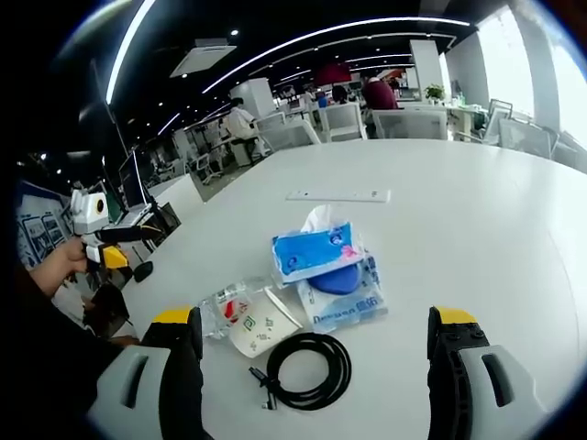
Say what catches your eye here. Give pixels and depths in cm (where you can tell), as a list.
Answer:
- blue tissue pack [315, 251]: 30.2 cm
- clear wet-wipe packet [344, 302]
- paper cup [261, 324]: 21.5 cm
- flat white strip [337, 195]: 54.0 cm
- coiled black cable [307, 369]
- white table [477, 211]

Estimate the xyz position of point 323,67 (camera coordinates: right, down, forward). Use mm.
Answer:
(257, -2867, 2669)

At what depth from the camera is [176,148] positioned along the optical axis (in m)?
4.433

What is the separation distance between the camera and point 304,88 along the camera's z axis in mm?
3315

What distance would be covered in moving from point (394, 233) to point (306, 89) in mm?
4069

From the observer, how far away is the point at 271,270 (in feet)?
1.214

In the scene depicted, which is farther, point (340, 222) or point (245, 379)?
point (340, 222)

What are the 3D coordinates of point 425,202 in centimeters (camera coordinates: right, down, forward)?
(28.4, -5.5, 41.3)

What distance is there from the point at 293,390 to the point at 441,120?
1.234 meters

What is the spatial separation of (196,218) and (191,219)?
0.036 m

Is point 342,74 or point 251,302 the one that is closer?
point 251,302

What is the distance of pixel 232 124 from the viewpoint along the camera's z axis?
137.66 inches

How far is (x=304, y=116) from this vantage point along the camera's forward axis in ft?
11.453

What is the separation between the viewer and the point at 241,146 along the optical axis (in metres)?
3.811

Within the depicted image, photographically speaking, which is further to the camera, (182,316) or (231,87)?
(231,87)

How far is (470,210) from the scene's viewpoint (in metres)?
0.339

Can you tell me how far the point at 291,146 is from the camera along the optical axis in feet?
4.017

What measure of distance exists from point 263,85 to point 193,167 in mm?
2832
